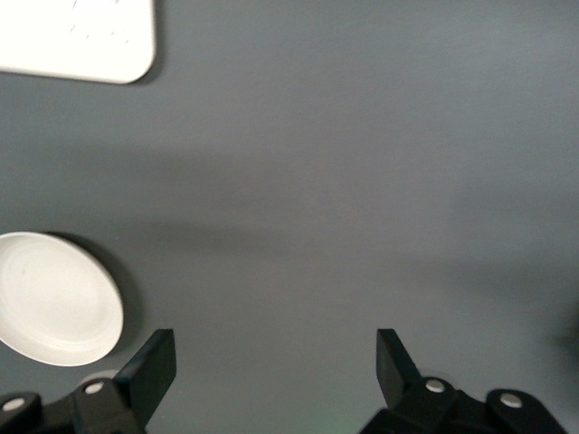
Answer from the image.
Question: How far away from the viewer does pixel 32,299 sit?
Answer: Roughly 0.454 m from the viewpoint.

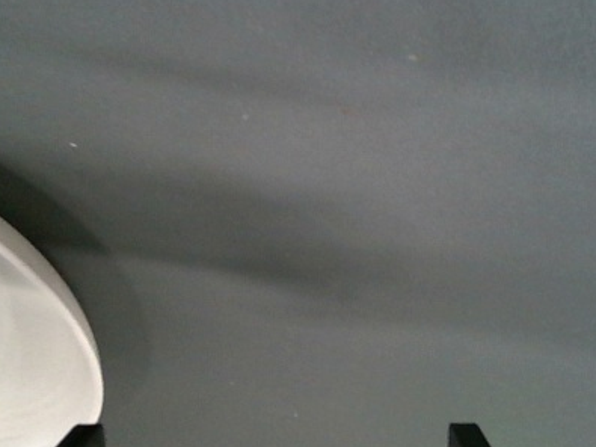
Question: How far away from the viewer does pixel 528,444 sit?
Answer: Roughly 0.276 m from the viewpoint.

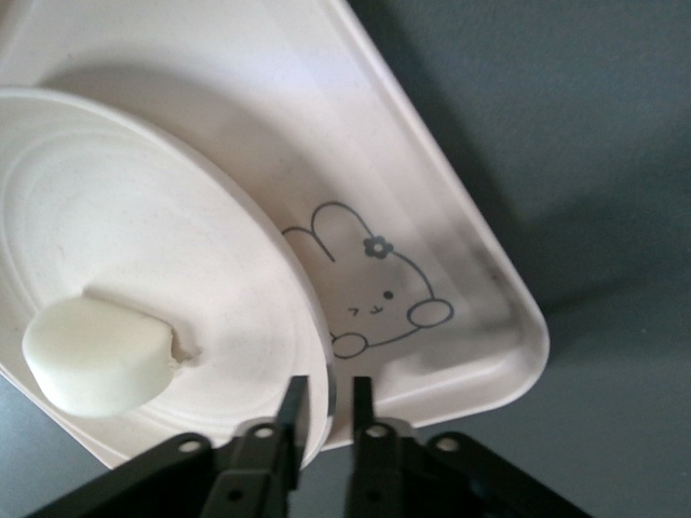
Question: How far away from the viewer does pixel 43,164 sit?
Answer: Roughly 0.164 m from the viewpoint.

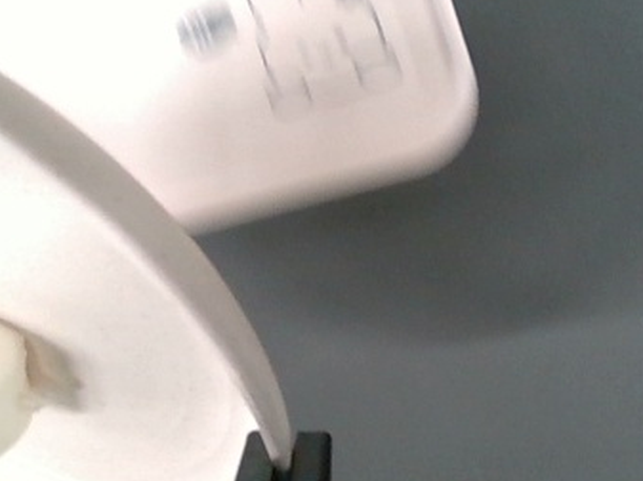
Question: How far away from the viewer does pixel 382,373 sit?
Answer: Roughly 0.366 m from the viewpoint.

